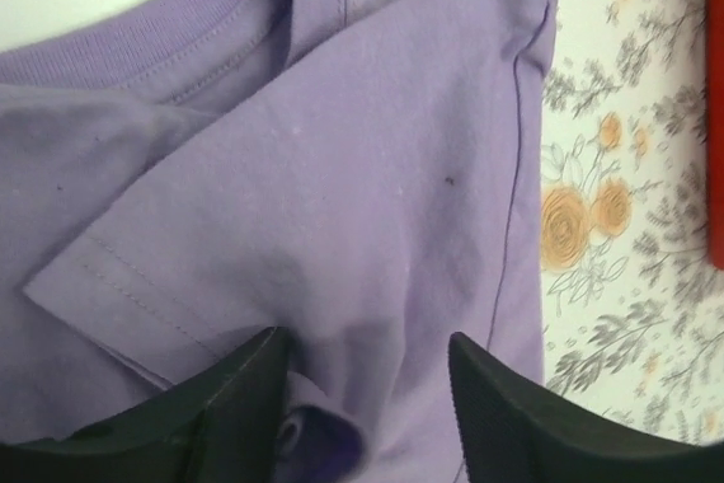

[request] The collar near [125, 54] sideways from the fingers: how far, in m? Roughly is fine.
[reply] Left 0.06 m
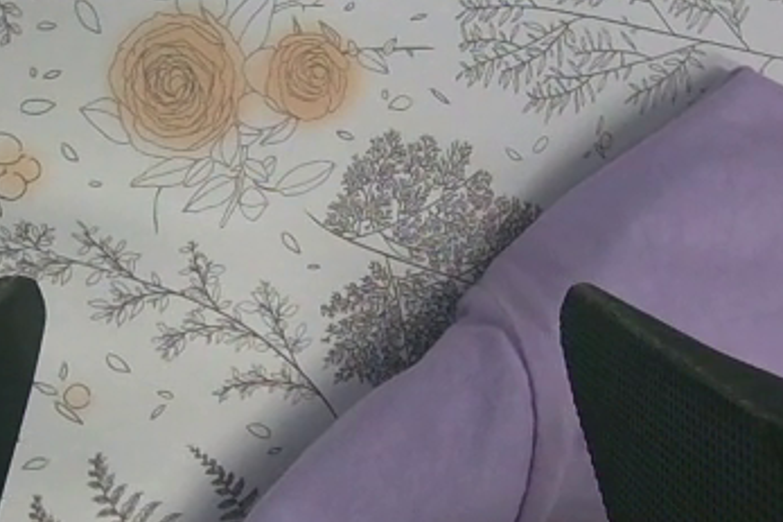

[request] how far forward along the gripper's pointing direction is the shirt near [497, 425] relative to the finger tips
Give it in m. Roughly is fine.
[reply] 0.03 m
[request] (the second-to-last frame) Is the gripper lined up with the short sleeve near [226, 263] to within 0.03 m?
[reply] No
